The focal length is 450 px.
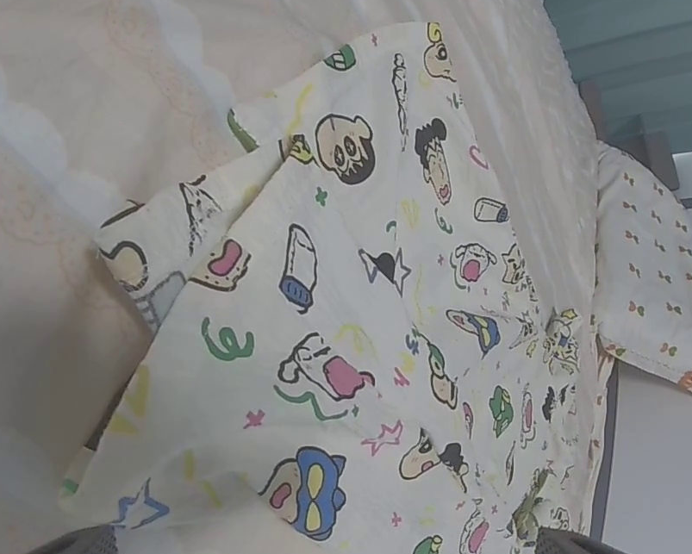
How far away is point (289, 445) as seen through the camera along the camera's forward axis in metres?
0.16

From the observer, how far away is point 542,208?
590mm

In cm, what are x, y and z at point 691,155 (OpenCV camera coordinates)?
(129.9, -48.0, 142.7)

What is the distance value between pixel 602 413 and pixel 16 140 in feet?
3.61

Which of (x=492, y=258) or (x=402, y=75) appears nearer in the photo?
(x=402, y=75)

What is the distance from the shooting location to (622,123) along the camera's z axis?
1.53 m

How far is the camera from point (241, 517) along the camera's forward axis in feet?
0.51

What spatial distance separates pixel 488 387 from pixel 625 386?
88.2cm

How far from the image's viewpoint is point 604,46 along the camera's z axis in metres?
1.32

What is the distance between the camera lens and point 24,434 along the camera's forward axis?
0.10 meters

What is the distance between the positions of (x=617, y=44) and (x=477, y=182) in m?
1.45

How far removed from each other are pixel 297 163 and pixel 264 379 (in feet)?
0.28

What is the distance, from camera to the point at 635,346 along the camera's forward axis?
857 mm

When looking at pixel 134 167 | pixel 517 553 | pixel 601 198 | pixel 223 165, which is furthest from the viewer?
pixel 601 198

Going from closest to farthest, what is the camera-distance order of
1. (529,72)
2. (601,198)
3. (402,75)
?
(402,75), (529,72), (601,198)

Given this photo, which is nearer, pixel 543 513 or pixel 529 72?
pixel 543 513

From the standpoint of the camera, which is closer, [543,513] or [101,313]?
[101,313]

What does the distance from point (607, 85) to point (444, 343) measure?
165.1cm

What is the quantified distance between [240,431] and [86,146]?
10.7 cm

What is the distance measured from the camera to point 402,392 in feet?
0.70

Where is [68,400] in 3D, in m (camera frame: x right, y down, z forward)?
(-0.082, 0.035, 0.114)

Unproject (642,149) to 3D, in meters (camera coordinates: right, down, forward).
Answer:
(1.037, -0.462, 1.389)

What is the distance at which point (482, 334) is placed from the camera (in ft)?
1.00
